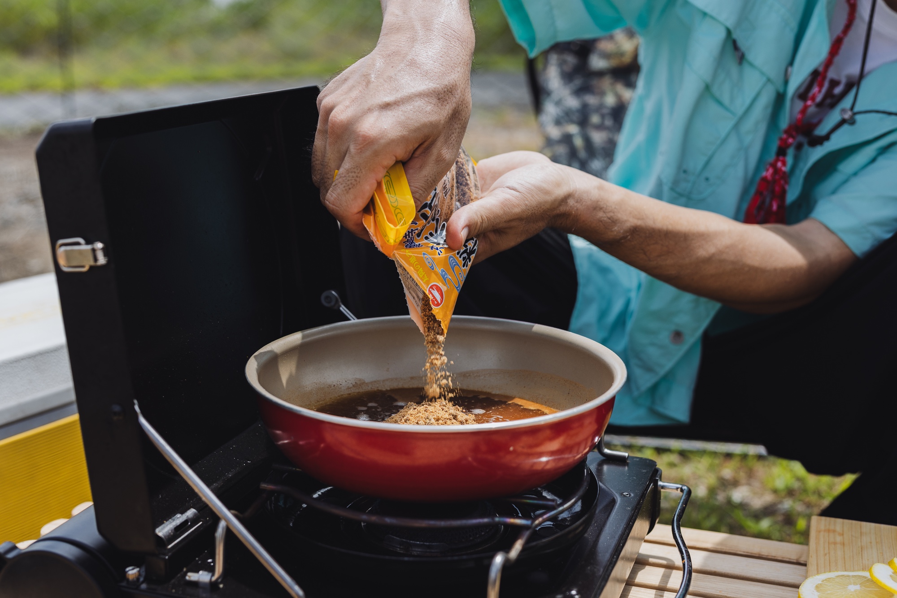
how far apart the stove burner at 433,530 and the brown liquid sauce in pan at 406,395
[a] 72 mm
[b] 129 mm
[b] 129 mm
Work out how far the stove burner at 433,530 is from the camera's viewpoint.
[a] 734 mm
[b] 1274 mm
[c] 2210 mm
[d] 3835 mm
[a] 734 mm
How far does the surface at 842,153 lie from the point of view of this shot?
[a] 3005 mm
[b] 1037 mm
[c] 5115 mm
[d] 1766 mm
[b] 1037 mm
